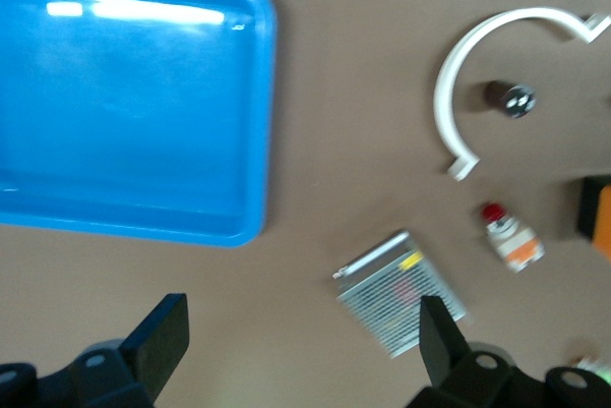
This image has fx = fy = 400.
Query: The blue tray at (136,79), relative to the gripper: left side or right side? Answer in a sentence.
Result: From the hand's current position, the blue tray at (136,79) is to the left.
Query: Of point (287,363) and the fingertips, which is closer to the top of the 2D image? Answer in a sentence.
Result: The fingertips are closer to the top edge than point (287,363).
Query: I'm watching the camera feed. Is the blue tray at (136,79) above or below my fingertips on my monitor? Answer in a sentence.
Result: In the picture, the blue tray at (136,79) is above the fingertips.
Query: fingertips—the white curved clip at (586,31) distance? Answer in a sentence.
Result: The white curved clip at (586,31) is located 35.6 cm from the end effector's fingertips.
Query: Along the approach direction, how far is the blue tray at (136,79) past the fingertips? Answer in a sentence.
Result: The forward offset of the blue tray at (136,79) from the gripper's fingertips along the gripper's pointing direction is 24.0 cm.
